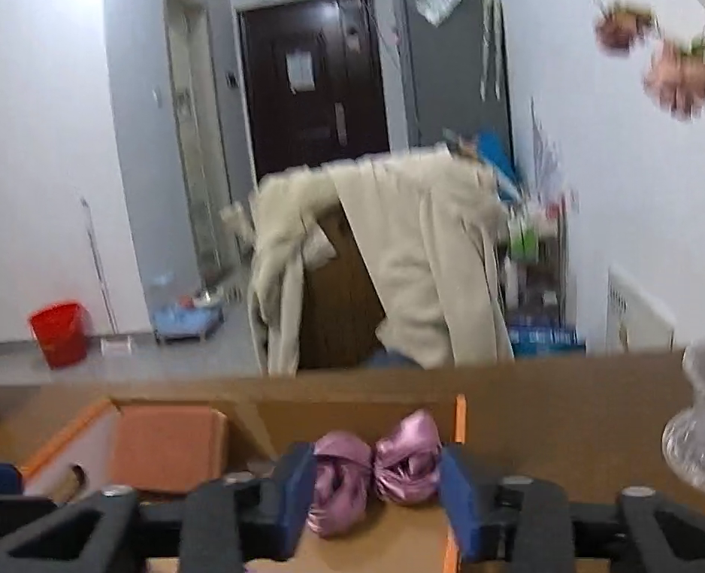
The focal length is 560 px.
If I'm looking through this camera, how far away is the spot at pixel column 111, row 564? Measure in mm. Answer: 67 mm
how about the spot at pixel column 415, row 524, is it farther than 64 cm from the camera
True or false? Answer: False
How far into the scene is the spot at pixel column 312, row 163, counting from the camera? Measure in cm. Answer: 469.3 cm
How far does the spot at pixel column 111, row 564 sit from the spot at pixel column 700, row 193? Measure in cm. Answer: 103.0 cm
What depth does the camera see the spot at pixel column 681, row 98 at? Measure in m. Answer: 0.435 m
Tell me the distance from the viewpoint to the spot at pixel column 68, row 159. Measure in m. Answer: 2.632 m
